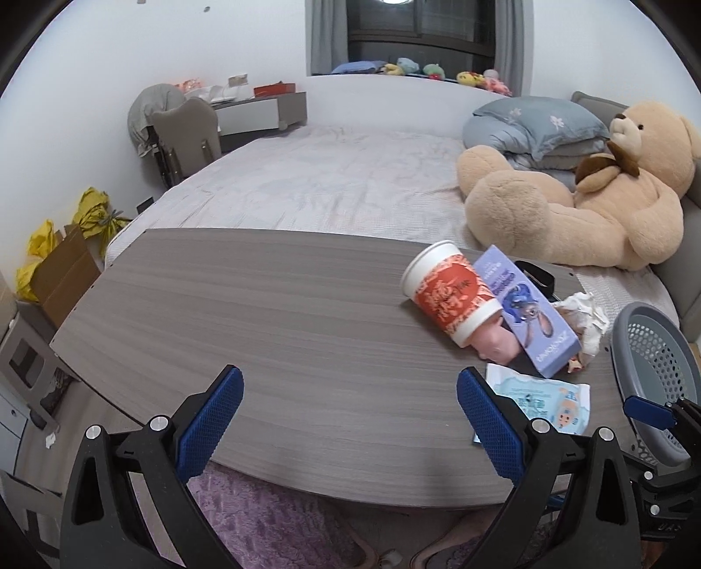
Q1. What's the range from the camera to the spot at (537, 145)? Use a full sentence.
A1. The estimated depth of the spot at (537, 145) from the camera is 29.6 inches.

Q2. What's the distance to the spot at (301, 417) from the camera position? Use a full sentence.
A2. The spot at (301, 417) has a depth from the camera of 7.4 inches.

Q3. How far from the camera would you say the spot at (390, 137) is? Use a full sentence.
A3. The camera sees the spot at (390, 137) at a depth of 51.7 inches.

Q4. How much distance separates the camera from the spot at (365, 243)? Use a full sentence.
A4. In camera coordinates, the spot at (365, 243) has a depth of 13.9 inches.

Q5. What is the depth value of the spot at (231, 298)? Use a full sentence.
A5. The distance between the lens and the spot at (231, 298) is 11.1 inches.

Q6. From the camera's viewpoint, is the spot at (376, 302) closer in than the spot at (331, 106)? True or false?
A6. true

Q7. The spot at (231, 298) to the spot at (301, 417), how far? Use a full sentence.
A7. The distance from the spot at (231, 298) to the spot at (301, 417) is 6.4 inches.

